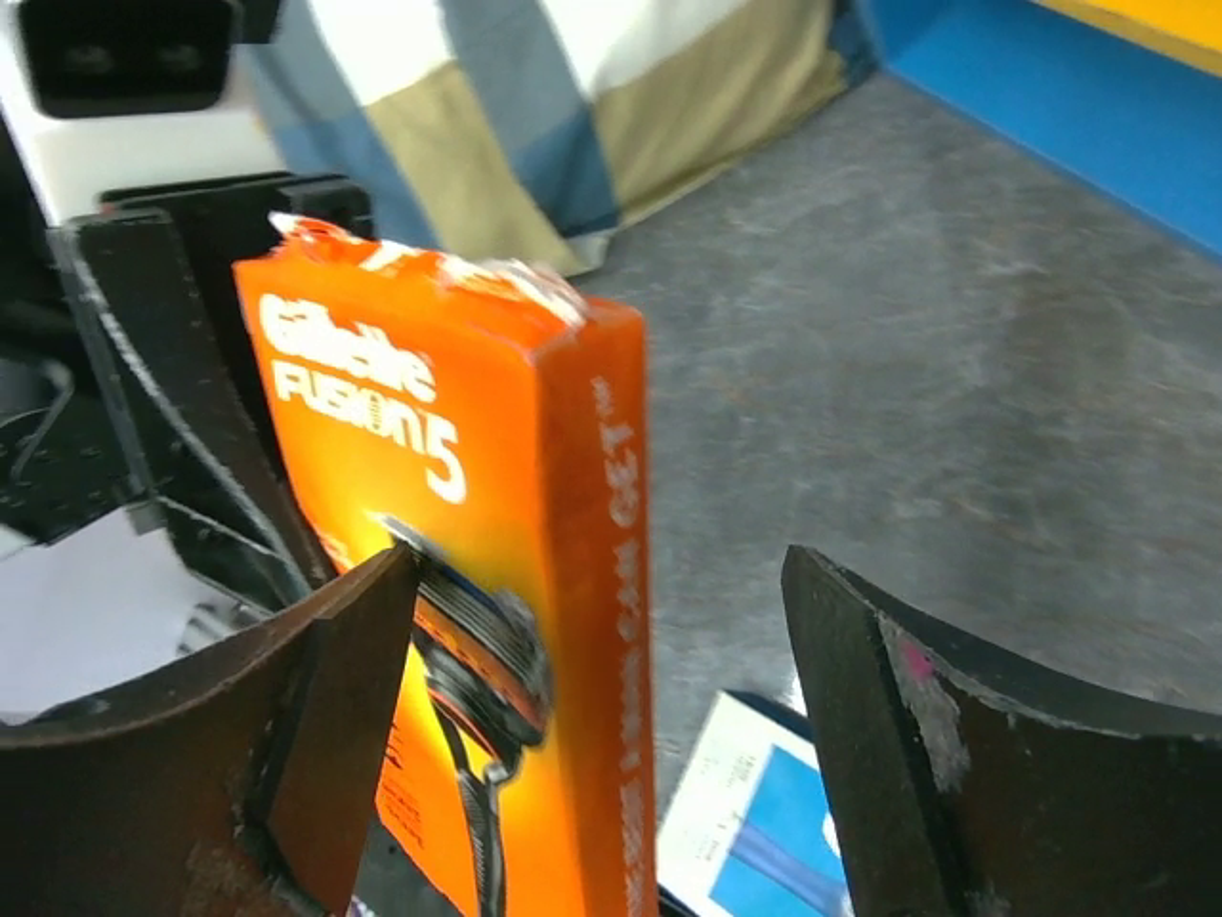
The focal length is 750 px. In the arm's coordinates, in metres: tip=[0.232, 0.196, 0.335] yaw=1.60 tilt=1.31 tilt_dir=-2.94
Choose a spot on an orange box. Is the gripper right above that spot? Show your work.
Orange box: pixel (455, 400)
Spot straight below the gripper: (597, 564)
Error right in the image ≈ 0.003 m
Error up in the image ≈ 0.016 m
Image right, in the arm's axes = (cos(yaw), sin(yaw)) = (cos(1.60), sin(1.60)) = (-0.029, 1.000)
Image up, in the arm's axes = (-sin(yaw), cos(yaw)) = (-1.000, -0.029)
Move = error right * image right + error up * image up = 0.003 * (-0.029, 1.000) + 0.016 * (-1.000, -0.029) = (-0.016, 0.003) m
Goal = tip + move = (0.232, 0.196) + (-0.016, 0.003) = (0.216, 0.199) m
Length of the move = sqrt((-0.016)^2 + 0.003^2) = 0.016 m
Lined up (within 0.02 m)? 0.016 < 0.02, so yes
